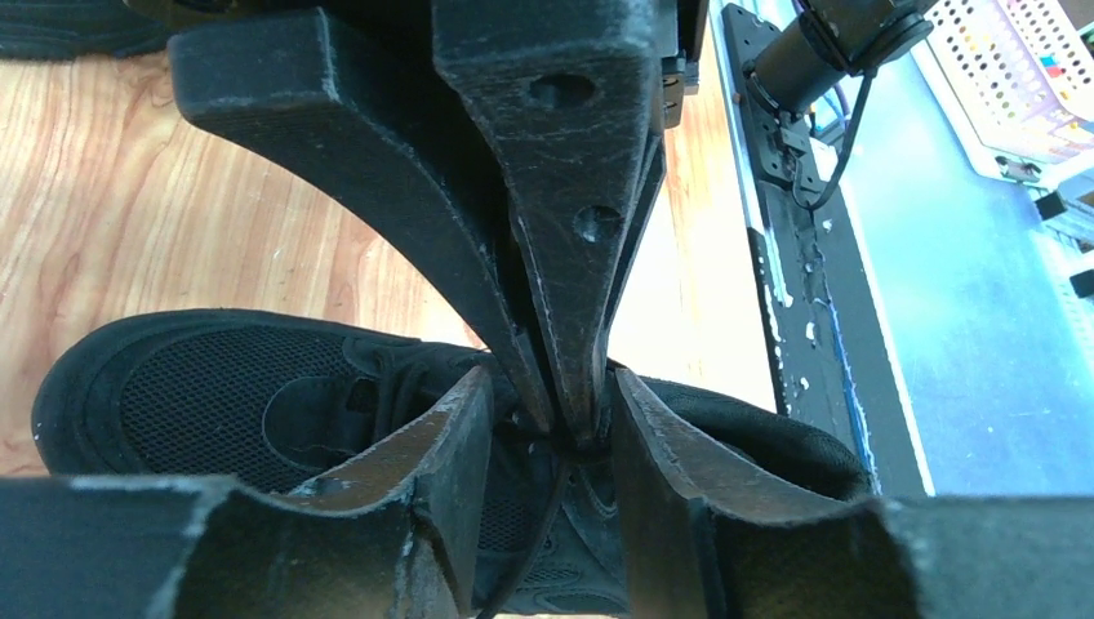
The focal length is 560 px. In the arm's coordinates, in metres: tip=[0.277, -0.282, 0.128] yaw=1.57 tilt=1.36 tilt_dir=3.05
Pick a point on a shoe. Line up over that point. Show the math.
Shoe: at (199, 392)
Where the gripper would land: (552, 380)
Error right in the image ≈ -0.088 m
Error up in the image ≈ -0.001 m
Image right, in the arm's axes = (cos(yaw), sin(yaw)) = (cos(1.57), sin(1.57)) = (0.001, 1.000)
Image up, in the arm's axes = (-sin(yaw), cos(yaw)) = (-1.000, 0.001)
Move = error right × image right + error up × image up = -0.088 × (0.001, 1.000) + (-0.001) × (-1.000, 0.001) = (0.001, -0.088) m
New position = tip + move = (0.277, -0.282) + (0.001, -0.088) = (0.278, -0.370) m
Distance to move = √(0.001² + (-0.088)²) = 0.088 m
Lined up to begin with (within 0.02 m)? 0.088 ≥ 0.02, so no
